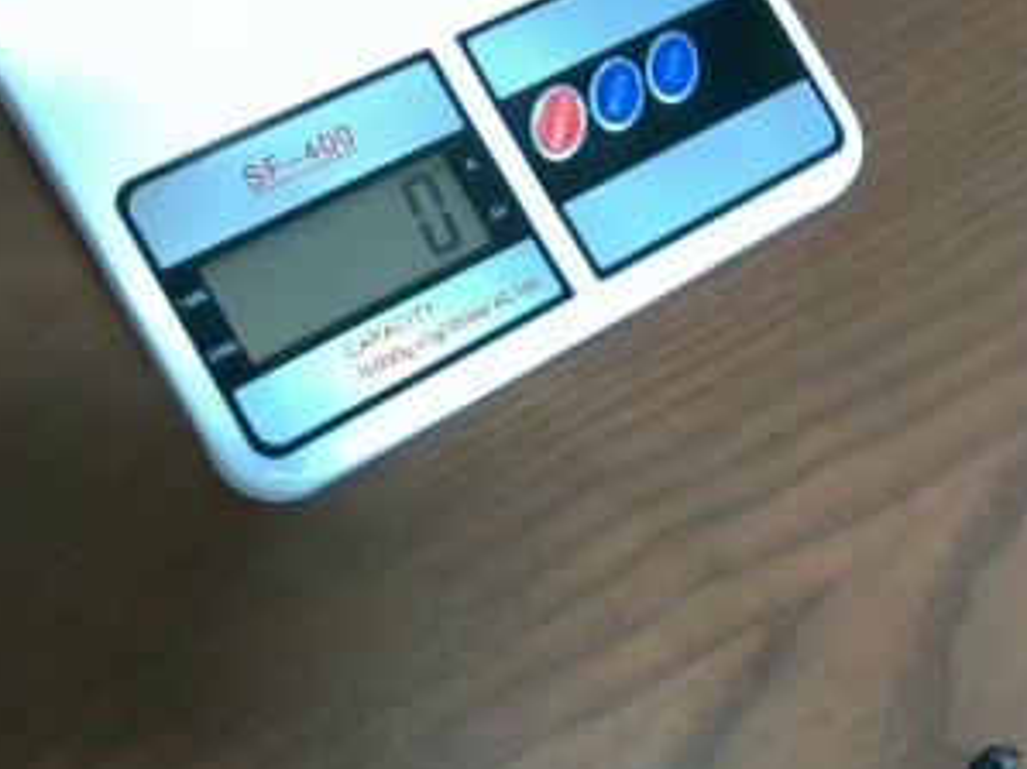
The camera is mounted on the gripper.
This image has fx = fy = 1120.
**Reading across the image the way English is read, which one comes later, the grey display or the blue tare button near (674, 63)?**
the blue tare button

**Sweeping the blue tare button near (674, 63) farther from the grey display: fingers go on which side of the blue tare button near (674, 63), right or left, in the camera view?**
left

